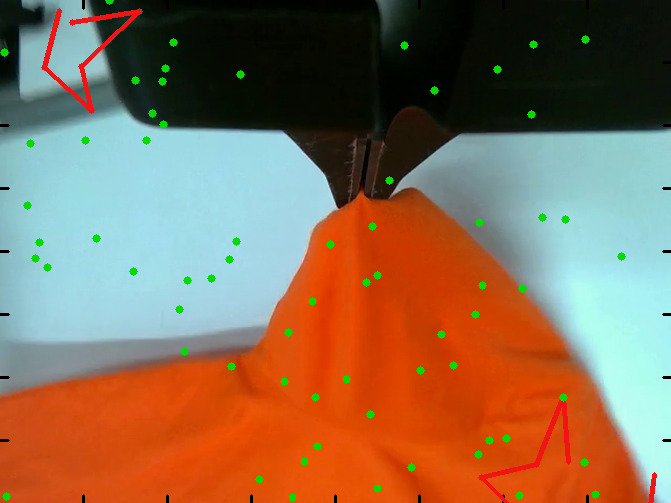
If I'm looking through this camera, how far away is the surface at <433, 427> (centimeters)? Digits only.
22.7
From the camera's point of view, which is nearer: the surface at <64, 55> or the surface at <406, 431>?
surface at <406, 431>
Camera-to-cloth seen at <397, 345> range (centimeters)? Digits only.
22.2
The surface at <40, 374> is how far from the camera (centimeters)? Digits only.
39.3
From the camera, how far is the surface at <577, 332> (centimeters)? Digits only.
23.2
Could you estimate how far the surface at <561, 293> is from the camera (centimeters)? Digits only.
23.5
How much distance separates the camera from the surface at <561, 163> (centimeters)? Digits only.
23.8
